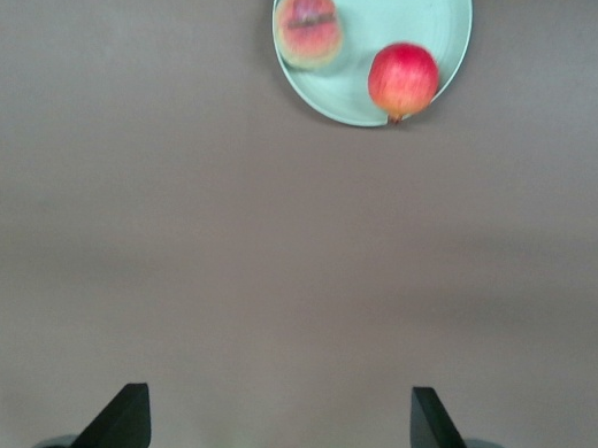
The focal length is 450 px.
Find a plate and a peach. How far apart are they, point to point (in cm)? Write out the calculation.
Plate: at (391, 0), depth ≈ 52.0 cm
Peach: at (308, 35), depth ≈ 48.5 cm
Gap in the image plane ≈ 11.2 cm
Depth gap = 52.0 − 48.5 = 3.5 cm
Distance = √(gap in the image plane² + depth gap²) = √(11.2² + 3.5²) = 11.7 cm
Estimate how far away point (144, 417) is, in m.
0.148
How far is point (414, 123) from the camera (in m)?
0.558
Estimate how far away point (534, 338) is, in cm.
63.0
